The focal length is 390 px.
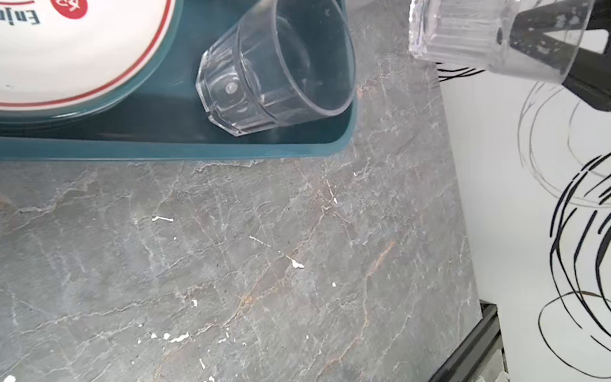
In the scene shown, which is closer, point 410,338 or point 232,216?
point 232,216

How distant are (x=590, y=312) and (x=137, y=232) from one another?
2.203 feet

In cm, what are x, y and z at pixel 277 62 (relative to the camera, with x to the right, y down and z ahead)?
(-1.8, -6.9, 22.6)

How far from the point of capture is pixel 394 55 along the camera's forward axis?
1.794ft

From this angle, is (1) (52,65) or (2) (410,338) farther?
(2) (410,338)

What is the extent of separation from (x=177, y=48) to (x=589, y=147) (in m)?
0.595

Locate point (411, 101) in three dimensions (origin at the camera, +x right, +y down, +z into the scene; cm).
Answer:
(14.3, -11.6, 56.6)

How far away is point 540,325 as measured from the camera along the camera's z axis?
0.671 m

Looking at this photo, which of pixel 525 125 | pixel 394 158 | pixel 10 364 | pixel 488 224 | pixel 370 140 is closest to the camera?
pixel 10 364

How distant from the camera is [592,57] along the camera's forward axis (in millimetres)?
261

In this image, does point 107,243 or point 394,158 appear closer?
point 107,243

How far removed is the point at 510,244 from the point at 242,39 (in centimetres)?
59.8

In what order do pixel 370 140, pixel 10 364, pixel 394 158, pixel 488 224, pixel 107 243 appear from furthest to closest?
pixel 488 224 > pixel 394 158 > pixel 370 140 > pixel 107 243 > pixel 10 364

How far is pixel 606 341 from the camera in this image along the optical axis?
0.623m

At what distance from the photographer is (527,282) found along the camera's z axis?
0.674 meters

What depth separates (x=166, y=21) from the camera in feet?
0.703

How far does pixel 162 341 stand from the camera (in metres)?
0.236

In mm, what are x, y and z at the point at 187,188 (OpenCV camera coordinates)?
(-84, -1, 266)

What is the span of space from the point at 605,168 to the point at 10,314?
2.322 feet

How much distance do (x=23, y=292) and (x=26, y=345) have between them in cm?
2.5

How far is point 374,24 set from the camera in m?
0.516

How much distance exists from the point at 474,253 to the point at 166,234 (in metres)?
0.605

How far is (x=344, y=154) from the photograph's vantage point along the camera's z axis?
1.389ft
